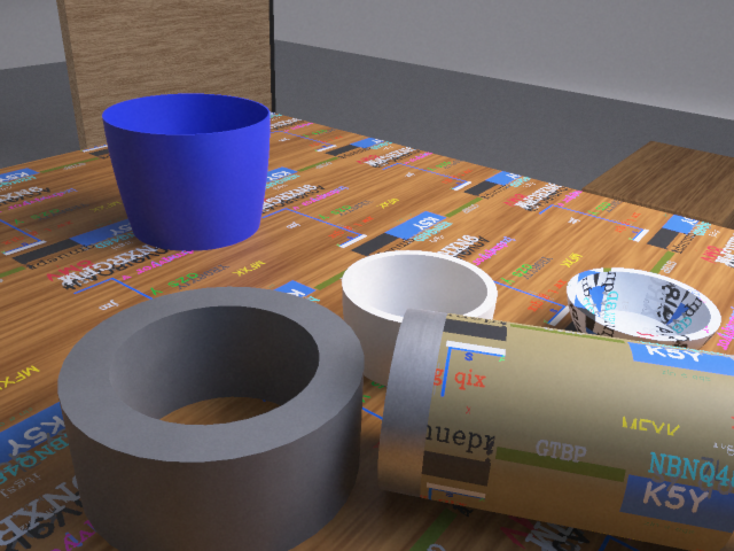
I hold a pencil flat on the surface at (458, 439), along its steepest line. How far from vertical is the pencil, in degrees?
20
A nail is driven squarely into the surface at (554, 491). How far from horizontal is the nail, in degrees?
1
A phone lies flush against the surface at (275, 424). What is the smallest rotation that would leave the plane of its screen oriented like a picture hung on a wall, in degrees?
90
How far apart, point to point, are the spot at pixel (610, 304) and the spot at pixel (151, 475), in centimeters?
26.9
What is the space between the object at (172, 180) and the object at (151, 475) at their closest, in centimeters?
13.2
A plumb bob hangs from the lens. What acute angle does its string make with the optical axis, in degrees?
62
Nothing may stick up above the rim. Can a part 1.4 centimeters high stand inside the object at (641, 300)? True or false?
True
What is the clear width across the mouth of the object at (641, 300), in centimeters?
6.6
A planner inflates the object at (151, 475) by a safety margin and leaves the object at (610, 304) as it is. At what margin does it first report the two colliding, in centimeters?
12.7
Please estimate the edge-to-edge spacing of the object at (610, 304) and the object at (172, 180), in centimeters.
20.7
